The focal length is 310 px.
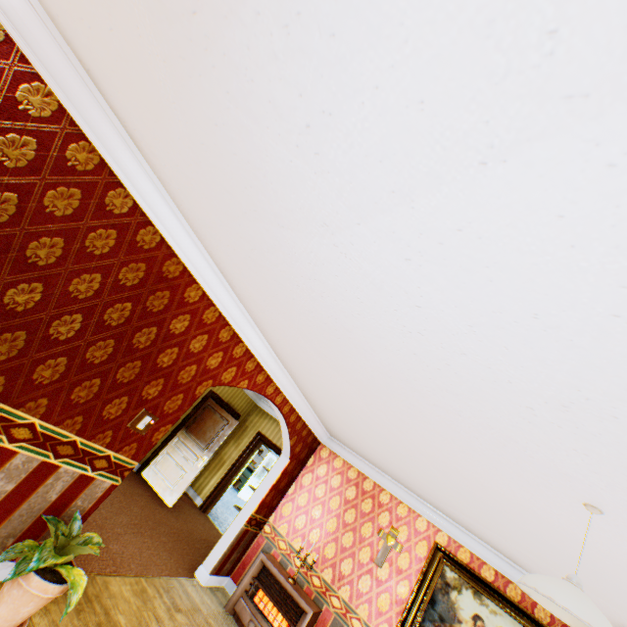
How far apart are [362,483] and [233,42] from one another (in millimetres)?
6638

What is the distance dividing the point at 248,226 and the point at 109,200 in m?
1.20

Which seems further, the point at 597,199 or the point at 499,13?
the point at 597,199

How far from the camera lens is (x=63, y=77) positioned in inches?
78.7

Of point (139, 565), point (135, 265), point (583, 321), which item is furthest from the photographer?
point (139, 565)

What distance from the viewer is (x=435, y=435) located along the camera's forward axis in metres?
2.88

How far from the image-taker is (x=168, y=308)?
3117 mm

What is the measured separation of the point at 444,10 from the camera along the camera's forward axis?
764 mm

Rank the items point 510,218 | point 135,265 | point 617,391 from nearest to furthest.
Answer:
point 510,218
point 617,391
point 135,265

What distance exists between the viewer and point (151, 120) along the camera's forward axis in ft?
6.41

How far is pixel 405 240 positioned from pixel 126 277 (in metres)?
2.43

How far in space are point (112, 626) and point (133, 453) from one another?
1692 mm

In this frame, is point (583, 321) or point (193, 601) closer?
point (583, 321)

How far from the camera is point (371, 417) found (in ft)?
12.3

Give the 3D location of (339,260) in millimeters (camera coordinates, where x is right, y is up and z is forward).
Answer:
(149, 307, 1800)

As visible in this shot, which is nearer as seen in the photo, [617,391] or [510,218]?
[510,218]

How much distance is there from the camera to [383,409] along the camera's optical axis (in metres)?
3.27

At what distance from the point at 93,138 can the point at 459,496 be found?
16.8 ft

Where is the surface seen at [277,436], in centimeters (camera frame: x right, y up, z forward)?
(-104, -358, 912)

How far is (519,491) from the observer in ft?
8.58

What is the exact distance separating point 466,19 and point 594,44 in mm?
279

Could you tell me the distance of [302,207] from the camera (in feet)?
5.44

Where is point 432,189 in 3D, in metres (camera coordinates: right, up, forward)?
(0.43, 0.45, 1.13)
